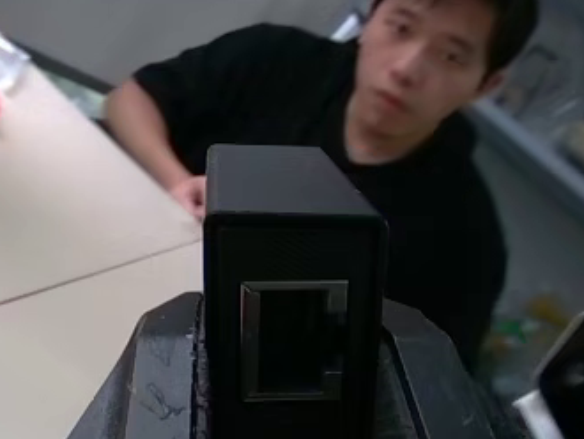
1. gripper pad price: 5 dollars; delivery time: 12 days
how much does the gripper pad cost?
5 dollars
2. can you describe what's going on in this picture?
a person with dark hair and a dark top is at a pale table, looking towards the camera. a black boxy device with a rectangular opening fills the middle of the foreground, with dark angled parts on either side. the background is blurry and tilted.
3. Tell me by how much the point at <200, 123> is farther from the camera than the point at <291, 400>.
89.3 cm.
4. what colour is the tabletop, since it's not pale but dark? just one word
pale
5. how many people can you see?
there's just one person.
